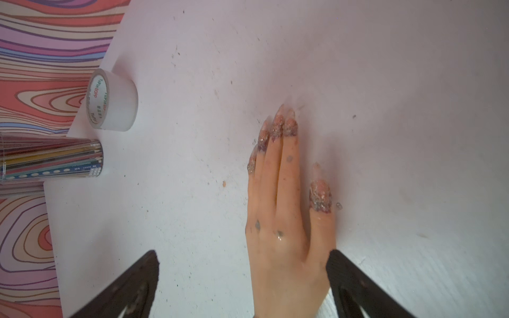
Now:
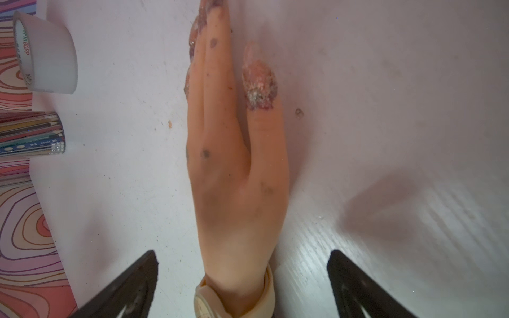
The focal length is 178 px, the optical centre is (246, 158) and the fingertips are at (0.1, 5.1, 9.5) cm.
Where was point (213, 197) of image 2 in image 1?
[281, 264]
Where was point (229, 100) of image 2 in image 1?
[297, 198]
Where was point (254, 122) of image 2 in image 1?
[316, 219]
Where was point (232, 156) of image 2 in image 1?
[295, 236]
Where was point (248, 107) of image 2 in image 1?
[312, 207]
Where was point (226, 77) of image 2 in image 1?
[296, 182]
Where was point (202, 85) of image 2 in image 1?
[276, 182]
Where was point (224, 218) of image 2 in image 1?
[287, 281]
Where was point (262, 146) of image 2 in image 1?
[319, 235]
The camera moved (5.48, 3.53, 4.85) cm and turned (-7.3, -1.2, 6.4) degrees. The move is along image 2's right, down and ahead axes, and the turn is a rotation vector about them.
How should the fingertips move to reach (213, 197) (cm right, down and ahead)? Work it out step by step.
Same point in image 1: (281, 264)
Lens distortion: small
With the camera's turn undone = (281, 264) rotated by (7.3, 1.2, -6.4) degrees = (292, 231)
Parallax in x = 292 - 213 = 79 px
Pixels from centre = 292 - 246 = 46 px
Depth = (focal length · move right - pixels from centre · move ahead) / parallax = (178 · 5.48 - 46 · 4.85) / 79 = (975.44 - 223.1) / 79 = 752.34 / 79 = 9.5 cm
Right of the camera ≈ -1.7 cm
Down from the camera ≈ 1.9 cm
Offset = (right, down, depth) - fingertips = (-1.7, 1.9, 9.5) - (0.1, 5.1, 9.5) = (-1.8, -3.2, 0.0) cm
Is that point where the fingertips would close? no
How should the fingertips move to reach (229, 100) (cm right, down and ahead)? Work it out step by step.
Same point in image 1: (297, 198)
Lens distortion: small
With the camera's turn undone = (297, 198) rotated by (7.3, 1.2, -6.4) degrees = (303, 169)
Parallax in x = 303 - 229 = 74 px
Pixels from centre = 303 - 246 = 57 px
Depth = (focal length · move right - pixels from centre · move ahead) / parallax = (178 · 5.48 - 57 · 4.85) / 74 = (975.44 - 276.45) / 74 = 698.99 / 74 = 9.4 cm
Right of the camera ≈ -0.9 cm
Down from the camera ≈ -2.9 cm
Offset = (right, down, depth) - fingertips = (-0.9, -2.9, 9.4) - (0.1, 5.1, 9.5) = (-1.0, -8.0, -0.1) cm
Is that point where the fingertips would close? no
